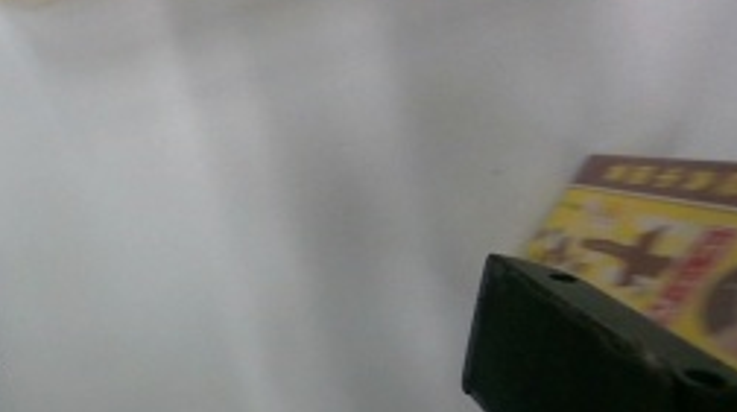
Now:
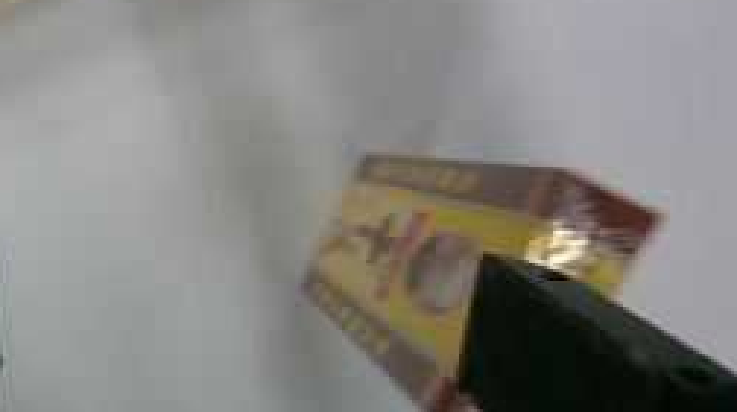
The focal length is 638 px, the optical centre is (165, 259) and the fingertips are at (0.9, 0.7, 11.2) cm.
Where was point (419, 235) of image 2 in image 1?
[725, 258]
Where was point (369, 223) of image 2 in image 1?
[613, 237]
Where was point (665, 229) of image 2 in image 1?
out of view
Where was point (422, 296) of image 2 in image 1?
out of view
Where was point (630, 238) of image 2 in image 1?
out of view
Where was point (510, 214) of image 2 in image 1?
out of view
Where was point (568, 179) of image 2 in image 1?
out of view
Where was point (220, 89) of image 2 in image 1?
[419, 64]
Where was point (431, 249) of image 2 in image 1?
out of view
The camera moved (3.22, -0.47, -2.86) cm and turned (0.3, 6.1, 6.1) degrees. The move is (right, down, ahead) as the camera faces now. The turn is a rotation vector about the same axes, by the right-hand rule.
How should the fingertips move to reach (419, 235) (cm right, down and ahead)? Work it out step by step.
Match in image 1: (725, 258)
Lens distortion: small
Corrected for the turn = (725, 258) rotated by (-0.3, -6.1, -6.1) degrees = (612, 210)
Parallax in x = 612 - 419 = 193 px
Pixels from centre = 612 - 165 = 447 px
Depth = (focal length * move right - pixels from centre * move ahead) / parallax = (638 * 3.22 - 447 * (-2.86)) / 193 = (2054.36 - (-1278.42)) / 193 = 3332.78 / 193 = 17.3 cm
Right of the camera = (x - centre x) * depth / focal length = (419 - 165) * 17.3 / 638 = 6.9 cm
Down from the camera = (y - centre y) * depth / focal length = (235 - 259) * 17.3 / 638 = -0.7 cm
Offset = (right, down, depth) - fingertips = (6.9, -0.7, 17.3) - (0.9, 0.7, 11.2) = (6.0, -1.4, 6.1) cm
Would the fingertips close on that exact spot? no
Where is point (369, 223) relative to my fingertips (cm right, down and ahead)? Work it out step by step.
Match in image 1: (613, 237)
Lens distortion: small
Corrected for the turn = (613, 237) rotated by (-0.3, -6.1, -6.1) degrees = (514, 201)
Parallax in x = 514 - 369 = 145 px
Pixels from centre = 514 - 165 = 349 px
Depth = (focal length * move right - pixels from centre * move ahead) / parallax = (638 * 3.22 - 349 * (-2.86)) / 145 = (2054.36 - (-998.14)) / 145 = 3052.5 / 145 = 21.1 cm
Right of the camera = (x - centre x) * depth / focal length = (369 - 165) * 21.1 / 638 = 6.7 cm
Down from the camera = (y - centre y) * depth / focal length = (223 - 259) * 21.1 / 638 = -1.2 cm
Offset = (right, down, depth) - fingertips = (6.7, -1.2, 21.1) - (0.9, 0.7, 11.2) = (5.8, -1.9, 9.9) cm
Would the fingertips close on that exact spot? no
